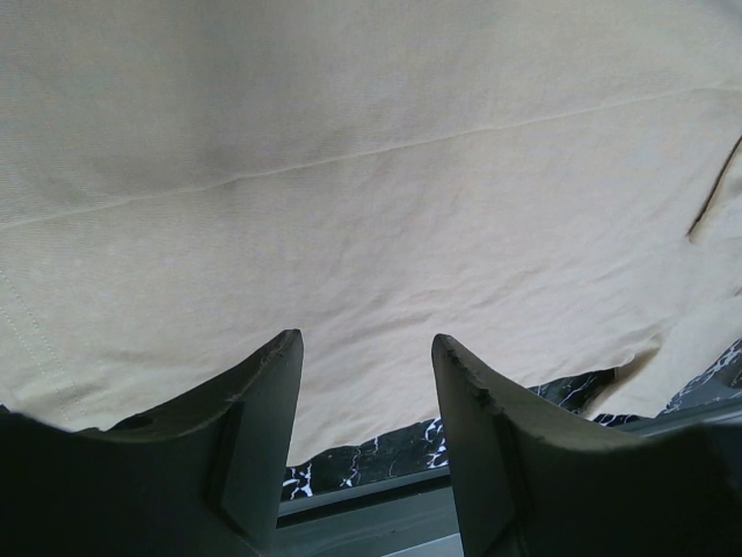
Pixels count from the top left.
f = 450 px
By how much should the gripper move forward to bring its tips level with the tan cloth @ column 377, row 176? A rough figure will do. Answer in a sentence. The gripper's remaining advance to be level with the tan cloth @ column 377, row 176 is 0.08 metres.
